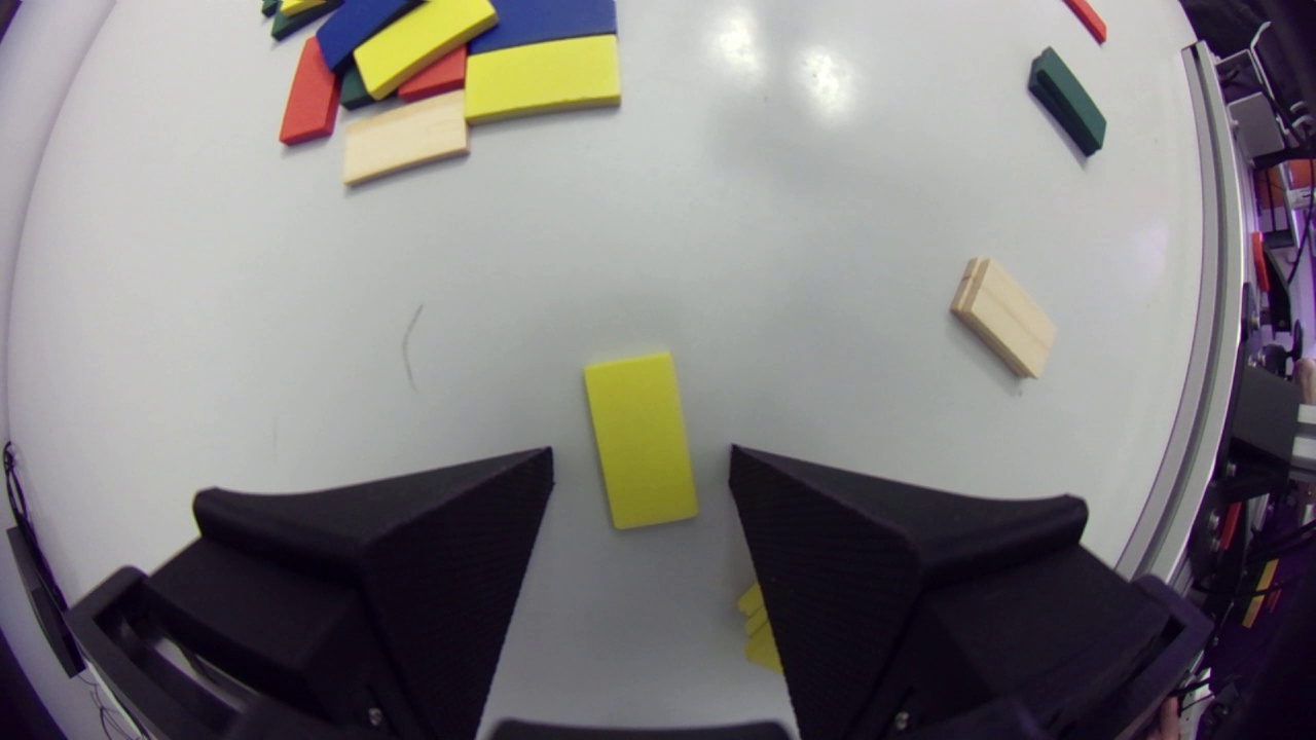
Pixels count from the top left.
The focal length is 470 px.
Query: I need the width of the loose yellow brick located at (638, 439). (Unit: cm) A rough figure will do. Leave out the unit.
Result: 2
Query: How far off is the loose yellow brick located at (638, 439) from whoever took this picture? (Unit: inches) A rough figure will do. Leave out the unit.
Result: 4
